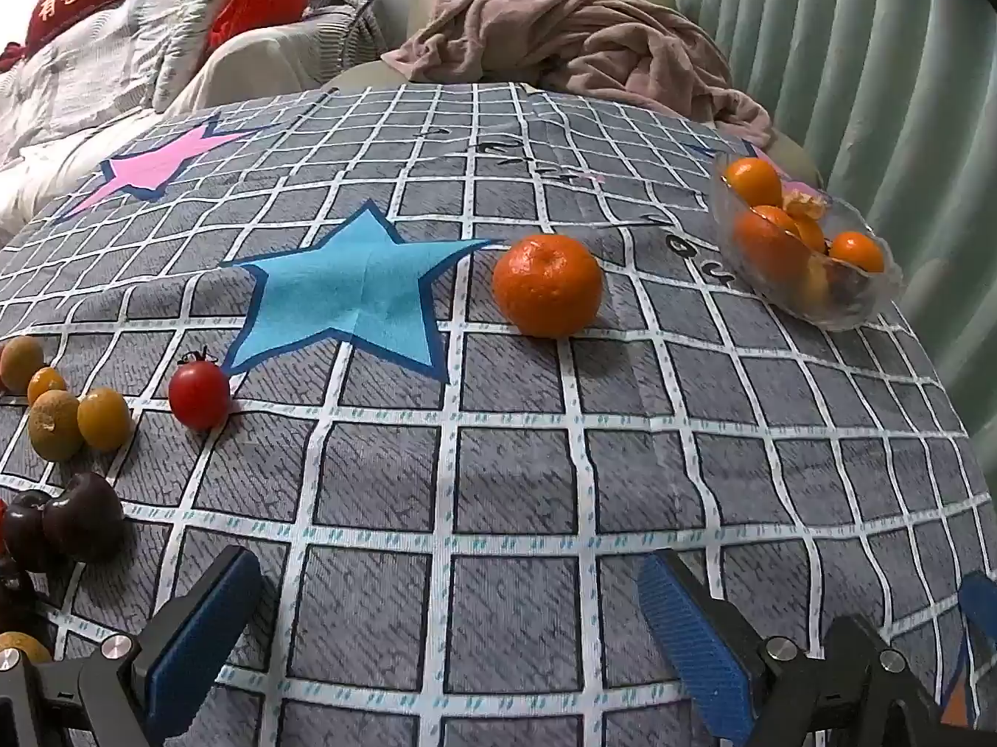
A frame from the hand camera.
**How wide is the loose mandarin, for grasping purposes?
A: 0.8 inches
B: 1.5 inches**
B: 1.5 inches

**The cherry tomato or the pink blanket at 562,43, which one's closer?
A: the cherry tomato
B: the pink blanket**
A: the cherry tomato

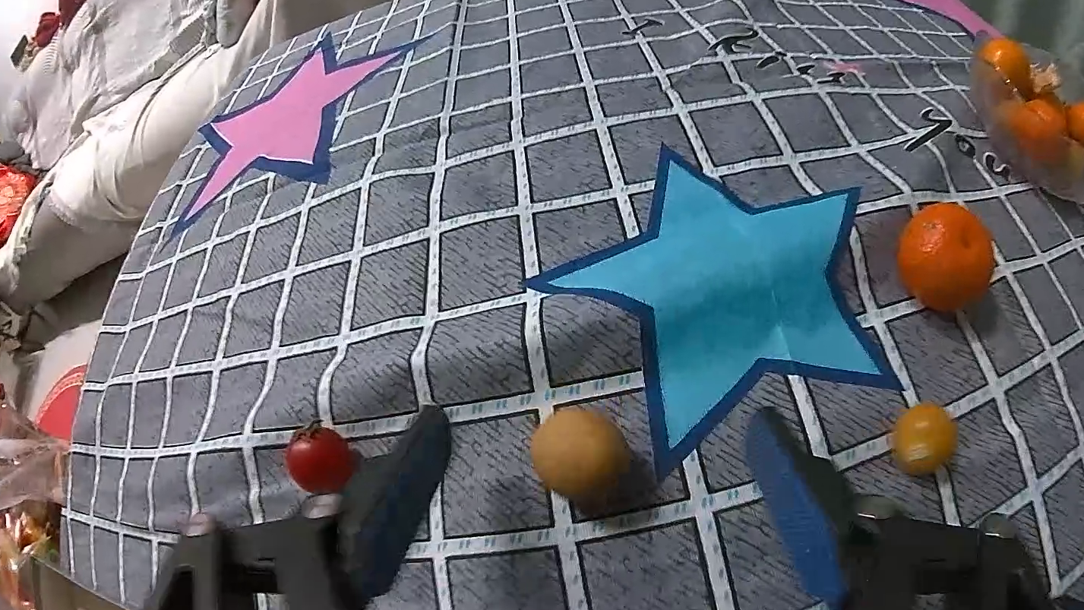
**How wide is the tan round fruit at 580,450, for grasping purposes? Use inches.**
1.1 inches

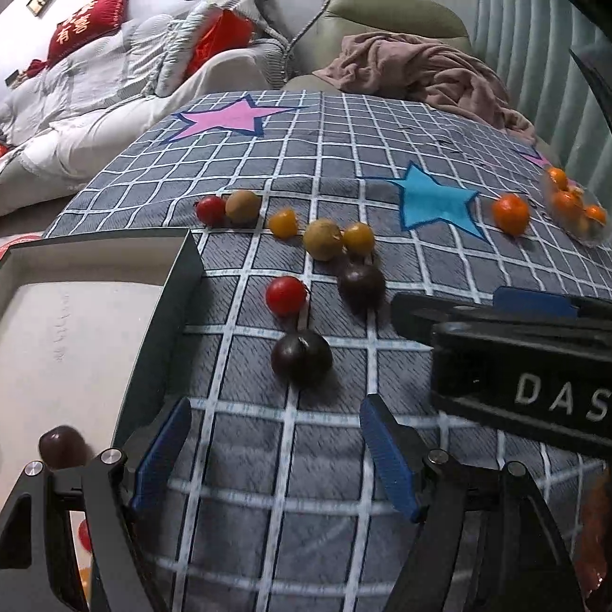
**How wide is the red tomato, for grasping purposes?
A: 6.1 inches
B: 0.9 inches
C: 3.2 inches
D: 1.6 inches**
B: 0.9 inches

